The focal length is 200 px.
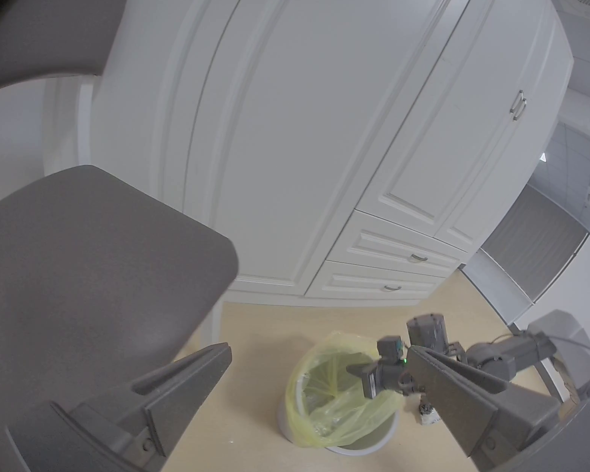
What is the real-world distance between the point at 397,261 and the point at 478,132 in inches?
20.35

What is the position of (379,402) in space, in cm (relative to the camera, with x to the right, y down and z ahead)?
(15.8, 32.6, 27.8)

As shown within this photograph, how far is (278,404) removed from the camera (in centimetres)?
41.6

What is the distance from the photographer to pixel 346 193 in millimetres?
466

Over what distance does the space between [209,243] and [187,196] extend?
250mm

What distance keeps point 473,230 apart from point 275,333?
0.94m

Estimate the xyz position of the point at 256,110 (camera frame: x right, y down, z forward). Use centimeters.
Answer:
(-7.4, -23.0, 32.8)

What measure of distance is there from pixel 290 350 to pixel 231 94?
26.93 inches

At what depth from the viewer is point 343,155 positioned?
0.41 m

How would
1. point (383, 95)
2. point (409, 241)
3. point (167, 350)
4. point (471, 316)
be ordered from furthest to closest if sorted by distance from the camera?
point (471, 316), point (409, 241), point (383, 95), point (167, 350)

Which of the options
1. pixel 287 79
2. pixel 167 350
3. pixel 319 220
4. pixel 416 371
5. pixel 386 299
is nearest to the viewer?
pixel 416 371

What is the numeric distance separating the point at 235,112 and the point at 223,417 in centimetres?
66.7

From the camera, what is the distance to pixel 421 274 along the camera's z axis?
0.77m

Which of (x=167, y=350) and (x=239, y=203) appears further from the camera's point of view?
(x=239, y=203)

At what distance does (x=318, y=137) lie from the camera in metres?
0.38

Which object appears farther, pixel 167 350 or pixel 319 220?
pixel 319 220

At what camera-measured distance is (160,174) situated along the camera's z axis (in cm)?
35.9

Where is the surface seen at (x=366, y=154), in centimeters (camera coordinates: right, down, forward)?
(15.8, -18.9, 41.1)

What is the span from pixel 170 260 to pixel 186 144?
0.888ft

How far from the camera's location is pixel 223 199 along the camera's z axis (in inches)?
16.58

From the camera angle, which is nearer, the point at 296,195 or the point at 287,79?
the point at 287,79

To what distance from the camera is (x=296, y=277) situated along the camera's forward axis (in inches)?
24.33

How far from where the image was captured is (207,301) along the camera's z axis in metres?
0.16
